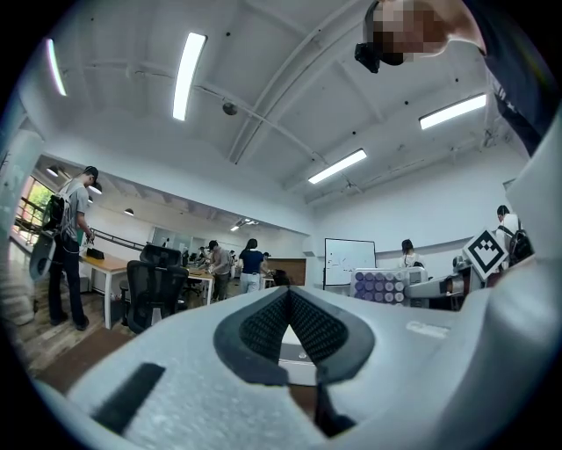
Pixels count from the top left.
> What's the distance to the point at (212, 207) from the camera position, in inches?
The camera is 99.4 inches from the point at (212, 207).
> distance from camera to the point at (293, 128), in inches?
The point at (293, 128) sits about 83.1 inches away.
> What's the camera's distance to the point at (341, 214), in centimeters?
Around 339.6 centimeters.
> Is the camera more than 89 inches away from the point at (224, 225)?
Yes.
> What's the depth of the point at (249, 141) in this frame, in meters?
Estimated at 2.338 meters.
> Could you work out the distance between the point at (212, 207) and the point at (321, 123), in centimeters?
I'd say 261.1 centimeters.
